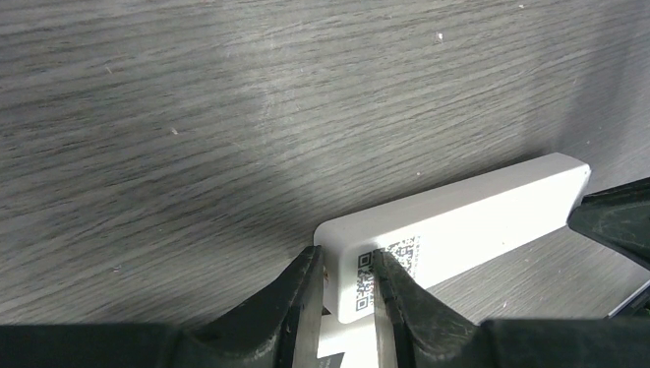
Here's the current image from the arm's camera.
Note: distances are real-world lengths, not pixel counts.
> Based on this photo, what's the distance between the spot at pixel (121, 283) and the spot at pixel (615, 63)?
~256 millimeters
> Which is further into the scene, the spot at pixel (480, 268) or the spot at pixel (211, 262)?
The spot at pixel (480, 268)
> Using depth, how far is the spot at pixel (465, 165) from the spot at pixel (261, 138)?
~100 millimeters
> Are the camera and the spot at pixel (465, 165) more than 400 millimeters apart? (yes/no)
No
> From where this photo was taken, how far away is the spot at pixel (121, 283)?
~124 millimeters
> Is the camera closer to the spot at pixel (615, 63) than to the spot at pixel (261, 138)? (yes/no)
No
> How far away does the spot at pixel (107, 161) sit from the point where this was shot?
~110 millimeters
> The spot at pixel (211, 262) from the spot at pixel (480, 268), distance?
~156 millimeters
